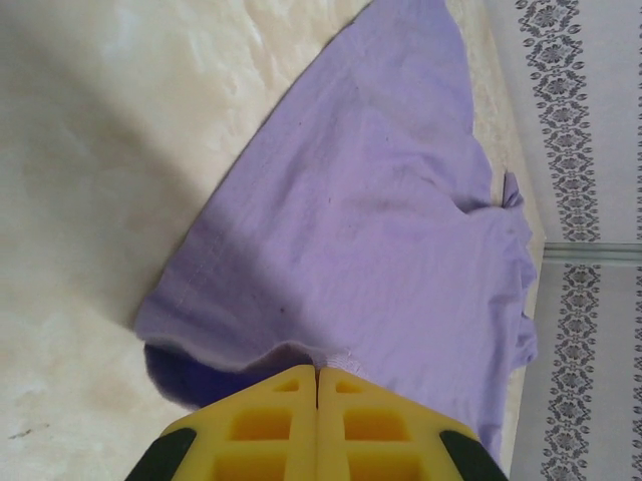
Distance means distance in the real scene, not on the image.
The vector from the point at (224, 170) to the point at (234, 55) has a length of 6.4 cm.
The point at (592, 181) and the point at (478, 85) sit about 38.6 cm from each other.
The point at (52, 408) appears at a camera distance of 15.0 cm.
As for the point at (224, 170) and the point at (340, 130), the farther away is the point at (340, 130).
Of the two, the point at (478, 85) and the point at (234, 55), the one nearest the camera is the point at (234, 55).
